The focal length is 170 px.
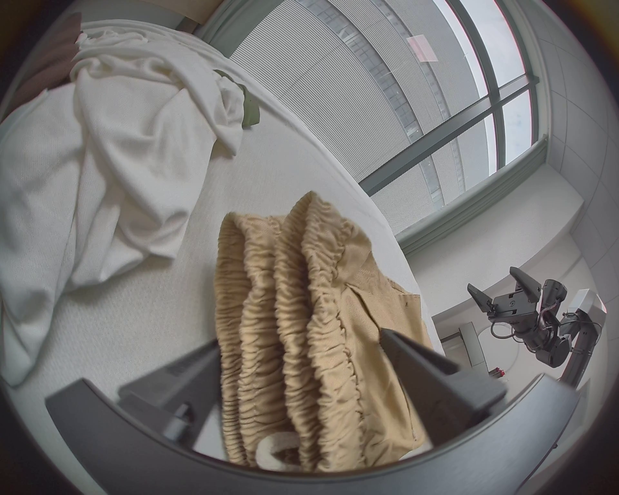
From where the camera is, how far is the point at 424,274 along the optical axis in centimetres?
167.4

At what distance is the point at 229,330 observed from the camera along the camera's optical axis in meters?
0.062

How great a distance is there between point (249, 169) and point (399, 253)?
0.876 metres

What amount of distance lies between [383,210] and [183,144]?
5.261 ft

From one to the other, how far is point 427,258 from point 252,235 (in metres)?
2.153

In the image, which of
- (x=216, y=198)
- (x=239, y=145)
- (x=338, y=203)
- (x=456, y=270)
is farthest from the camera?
(x=456, y=270)

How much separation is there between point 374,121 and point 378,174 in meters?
0.423

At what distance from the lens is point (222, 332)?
62 millimetres

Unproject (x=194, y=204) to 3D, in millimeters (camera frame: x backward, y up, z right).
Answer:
(-79, 24, -62)

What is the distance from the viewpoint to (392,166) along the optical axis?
3.844 ft

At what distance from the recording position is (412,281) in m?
0.719

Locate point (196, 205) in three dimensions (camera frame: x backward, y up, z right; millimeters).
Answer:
(-89, 26, -69)

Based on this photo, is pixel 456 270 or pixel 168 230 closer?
pixel 168 230

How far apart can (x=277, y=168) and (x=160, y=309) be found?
0.200 metres

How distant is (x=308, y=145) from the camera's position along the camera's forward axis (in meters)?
0.430

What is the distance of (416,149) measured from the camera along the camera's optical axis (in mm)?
1050

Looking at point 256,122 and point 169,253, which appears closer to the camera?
point 169,253

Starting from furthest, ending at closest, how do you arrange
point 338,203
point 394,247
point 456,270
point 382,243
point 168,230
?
point 456,270, point 394,247, point 382,243, point 338,203, point 168,230

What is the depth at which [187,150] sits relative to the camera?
0.072m

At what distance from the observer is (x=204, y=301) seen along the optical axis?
0.230ft

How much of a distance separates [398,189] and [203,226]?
1541 mm

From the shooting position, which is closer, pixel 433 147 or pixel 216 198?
pixel 216 198

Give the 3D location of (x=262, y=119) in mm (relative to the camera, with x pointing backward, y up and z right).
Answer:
(-267, 248, -91)
